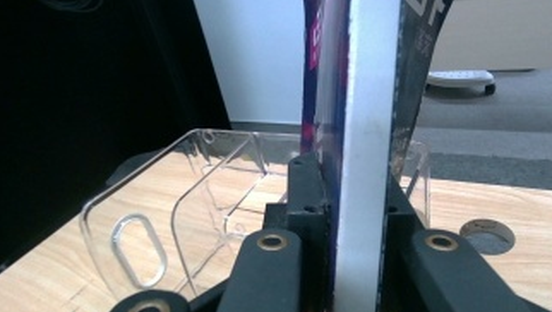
Question: Can you tell how far the spot at pixel (x=527, y=2) is from the camera?
1: 1078 mm
2: 467 mm
3: 710 mm
Answer: 1

Question: Between the spot at pixel (x=2, y=79) and the magazine at (x=362, y=126), what's the distance?
1: 2816 mm
2: 1456 mm
Answer: 2

Question: Distance of the magazine at (x=362, y=126) from the lens?
1: 112 mm
2: 59 mm
Answer: 2

Question: Taking 2000 mm as the threshold, is the spot at pixel (x=246, y=28) beyond it from the camera?
1: No
2: Yes
Answer: 1

Question: Judging by depth only, is the spot at pixel (x=2, y=79) nearer to the viewer than the spot at pixel (x=175, y=33)?
1: Yes
2: No
Answer: 1

Question: Quick one: how much further out is the spot at pixel (x=180, y=191) than the spot at pixel (x=415, y=302)?
1: 308 mm
2: 560 mm
Answer: 1

Question: Where along the depth axis is the spot at pixel (x=247, y=122), counting from the camera?
1: 3971 mm
2: 1956 mm
3: 8061 mm
Answer: 2

Question: Not the pixel distance, the real one: how far is the spot at pixel (x=415, y=302) from the spot at pixel (x=527, y=2)?
1: 2532 mm
2: 1345 mm
Answer: 2

